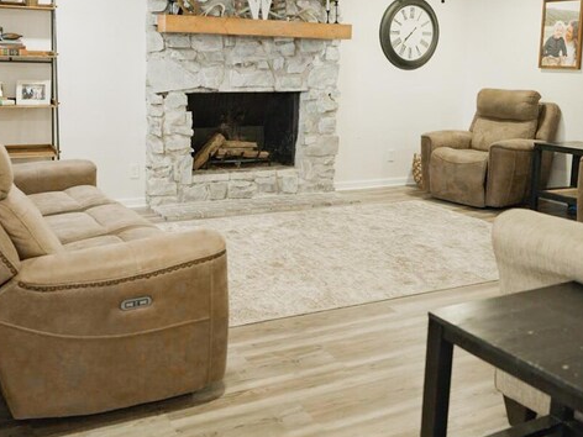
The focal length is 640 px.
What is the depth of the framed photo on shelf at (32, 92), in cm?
510.5
